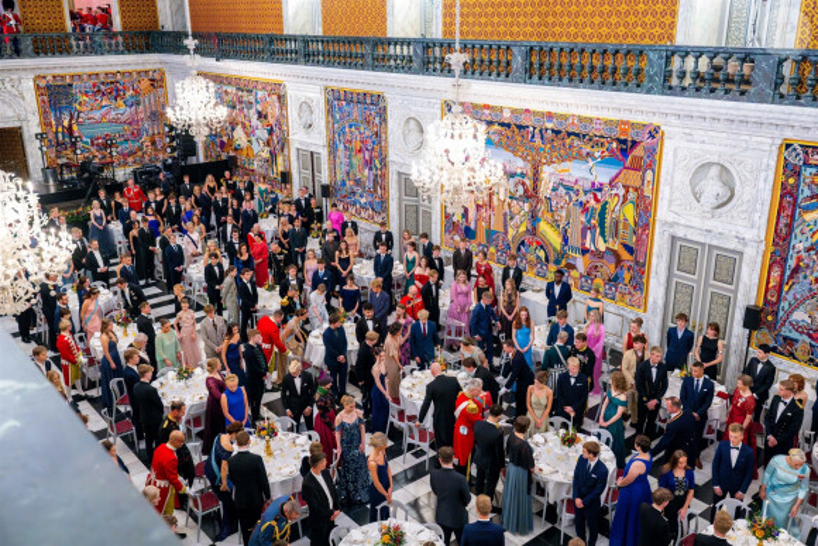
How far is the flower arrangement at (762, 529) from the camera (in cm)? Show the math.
Edges: (751, 515), (775, 540)
Actual size ≈ 31.2 cm
Apparent size = √((775 - 751)² + (540 - 515)²) = 35 px
Focal length ≈ 700 px
Distance = focal length · actual size / apparent size = 700 · 31.2 / 35 = 624.0 cm
